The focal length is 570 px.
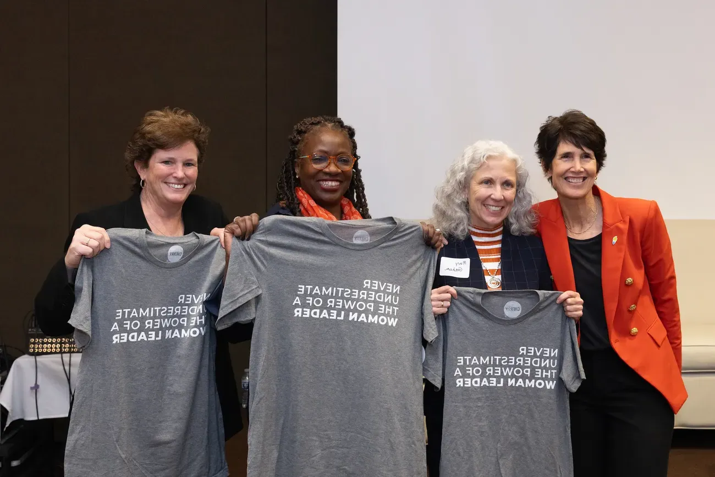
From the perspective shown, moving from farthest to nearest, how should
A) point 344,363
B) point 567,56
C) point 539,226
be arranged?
1. point 567,56
2. point 539,226
3. point 344,363

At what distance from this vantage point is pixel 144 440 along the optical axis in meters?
1.83

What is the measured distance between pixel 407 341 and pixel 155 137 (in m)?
1.12

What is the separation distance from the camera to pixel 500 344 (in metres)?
1.93

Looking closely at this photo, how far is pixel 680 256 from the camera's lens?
386 cm

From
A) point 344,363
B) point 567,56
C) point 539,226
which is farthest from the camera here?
point 567,56

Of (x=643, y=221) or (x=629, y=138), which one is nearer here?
(x=643, y=221)

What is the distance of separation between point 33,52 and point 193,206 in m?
2.70

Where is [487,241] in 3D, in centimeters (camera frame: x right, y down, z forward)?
(47, 1, 210)

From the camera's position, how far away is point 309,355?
1.77 m

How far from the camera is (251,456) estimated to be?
171cm

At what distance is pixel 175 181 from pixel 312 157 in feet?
1.61

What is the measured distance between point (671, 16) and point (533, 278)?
2740 mm

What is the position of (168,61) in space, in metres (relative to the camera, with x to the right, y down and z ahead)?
(-1.34, -1.25, 4.05)

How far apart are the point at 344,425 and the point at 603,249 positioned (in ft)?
3.54

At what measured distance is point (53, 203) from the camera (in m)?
4.05

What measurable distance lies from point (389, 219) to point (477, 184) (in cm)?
41

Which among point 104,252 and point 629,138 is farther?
point 629,138

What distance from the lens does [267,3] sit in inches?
160

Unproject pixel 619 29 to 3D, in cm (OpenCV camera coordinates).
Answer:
(169, -135, 371)

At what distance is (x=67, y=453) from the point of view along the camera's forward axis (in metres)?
1.78

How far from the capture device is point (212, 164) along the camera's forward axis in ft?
13.4

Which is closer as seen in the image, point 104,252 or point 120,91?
point 104,252
